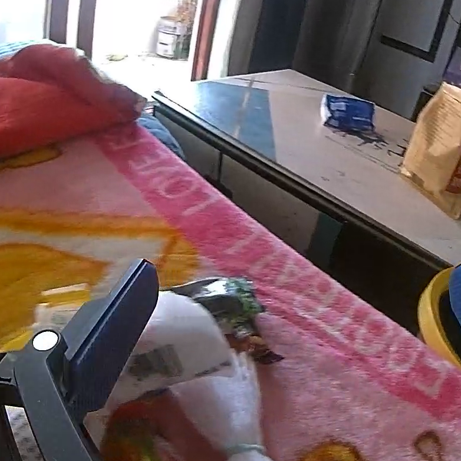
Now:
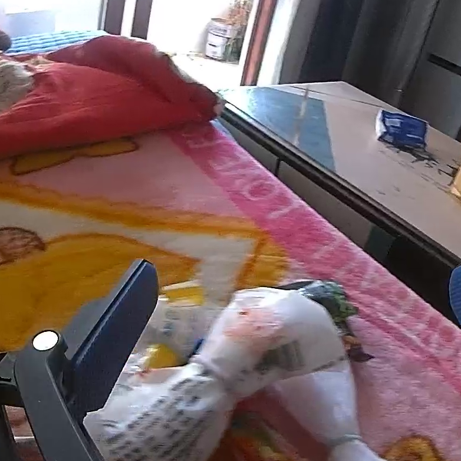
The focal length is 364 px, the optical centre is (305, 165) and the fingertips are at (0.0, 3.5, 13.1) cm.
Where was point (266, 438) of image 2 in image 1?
[148, 447]
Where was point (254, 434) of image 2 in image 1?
[139, 441]
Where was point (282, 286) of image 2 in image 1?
[186, 285]
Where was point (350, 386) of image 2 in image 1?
[253, 390]
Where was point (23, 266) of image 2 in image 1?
out of view
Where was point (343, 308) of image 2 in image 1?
[247, 306]
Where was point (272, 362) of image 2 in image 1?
[149, 368]
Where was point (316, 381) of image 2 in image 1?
[213, 385]
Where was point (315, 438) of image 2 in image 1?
[212, 446]
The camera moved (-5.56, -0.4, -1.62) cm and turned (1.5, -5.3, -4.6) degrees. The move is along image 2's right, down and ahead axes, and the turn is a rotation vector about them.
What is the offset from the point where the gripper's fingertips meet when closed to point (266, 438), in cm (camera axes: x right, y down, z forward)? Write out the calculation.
Match in image 1: (148, 447)
Lens distortion: too large to triangulate
Depth by eye ≈ 14.6 cm
Right of the camera ≈ -2.0 cm
Down from the camera ≈ 14.0 cm
From the fingertips = (right, down, depth) - fingertips = (-2.0, 14.0, 14.6) - (0.0, 3.5, 13.1) = (-2.0, 10.5, 1.5) cm
Between the fingers? no
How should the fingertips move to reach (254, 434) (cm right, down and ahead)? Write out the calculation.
Match in image 1: (139, 441)
Lens distortion: too large to triangulate
Depth by eye ≈ 14.8 cm
Right of the camera ≈ -2.6 cm
Down from the camera ≈ 13.9 cm
From the fingertips = (right, down, depth) - fingertips = (-2.6, 13.9, 14.8) - (0.0, 3.5, 13.1) = (-2.6, 10.4, 1.7) cm
Between the fingers? no
